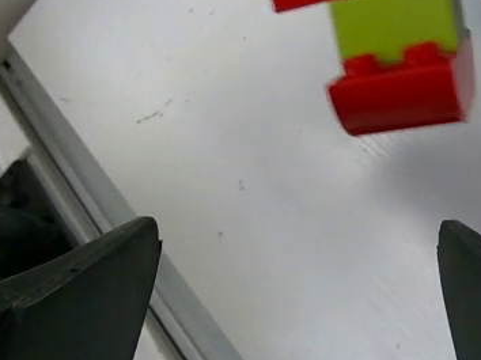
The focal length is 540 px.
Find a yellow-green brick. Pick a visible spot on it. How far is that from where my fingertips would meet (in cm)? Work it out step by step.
Where the fingertips would meet: at (295, 231), depth ≈ 14.9 cm
Yellow-green brick: at (378, 23), depth ≈ 13.9 cm
Ahead = object depth − fingertip depth = 13.9 − 14.9 = -1.0 cm
Right of the fingertips ≈ 2.2 cm
Down from the fingertips ≈ -5.5 cm
Total distance = √(ahead² + right² + down²) = √((-1.0)² + 2.2² + (-5.5)²) = 6.0 cm
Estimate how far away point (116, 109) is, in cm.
49.8
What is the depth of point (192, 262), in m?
0.409
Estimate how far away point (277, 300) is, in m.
0.369
